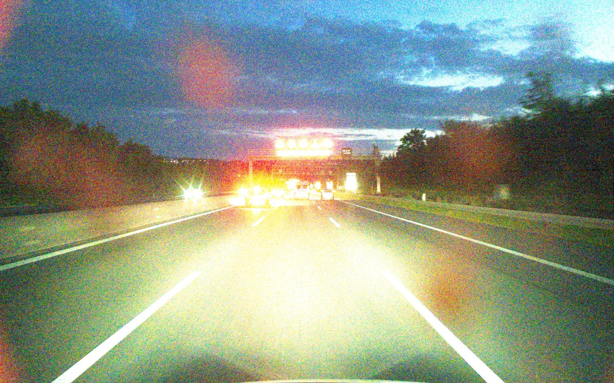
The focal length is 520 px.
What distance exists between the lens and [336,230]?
18.6 meters

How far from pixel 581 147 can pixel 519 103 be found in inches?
297

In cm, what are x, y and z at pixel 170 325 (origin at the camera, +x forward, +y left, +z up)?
(573, 157, -145)

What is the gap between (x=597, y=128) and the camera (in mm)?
23957

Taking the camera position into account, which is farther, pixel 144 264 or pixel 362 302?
pixel 144 264

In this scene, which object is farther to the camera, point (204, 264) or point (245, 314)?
point (204, 264)

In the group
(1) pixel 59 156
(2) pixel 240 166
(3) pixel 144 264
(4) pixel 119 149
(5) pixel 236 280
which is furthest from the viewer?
(4) pixel 119 149

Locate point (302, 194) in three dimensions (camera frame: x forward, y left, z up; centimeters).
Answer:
(6662, 122, -72)

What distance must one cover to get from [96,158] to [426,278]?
7421 cm

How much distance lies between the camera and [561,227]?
18.9 meters

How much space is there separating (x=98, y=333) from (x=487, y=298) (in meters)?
5.12

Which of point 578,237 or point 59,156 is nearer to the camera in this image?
point 578,237

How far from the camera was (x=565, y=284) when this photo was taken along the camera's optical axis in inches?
337

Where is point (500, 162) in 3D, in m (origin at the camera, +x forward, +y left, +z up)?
(38.06, -13.93, 1.83)

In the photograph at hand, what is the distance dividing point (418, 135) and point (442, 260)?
63.9 m

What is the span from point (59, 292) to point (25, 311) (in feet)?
3.69

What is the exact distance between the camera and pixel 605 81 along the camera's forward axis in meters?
27.8

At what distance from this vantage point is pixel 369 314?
6.26m

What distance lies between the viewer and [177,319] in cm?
591

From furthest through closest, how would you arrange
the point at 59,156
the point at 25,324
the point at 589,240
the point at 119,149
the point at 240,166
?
the point at 119,149
the point at 59,156
the point at 240,166
the point at 589,240
the point at 25,324

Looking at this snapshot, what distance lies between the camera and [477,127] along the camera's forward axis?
48.4 m

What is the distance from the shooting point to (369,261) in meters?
10.8

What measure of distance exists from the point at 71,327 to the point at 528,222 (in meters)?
19.7
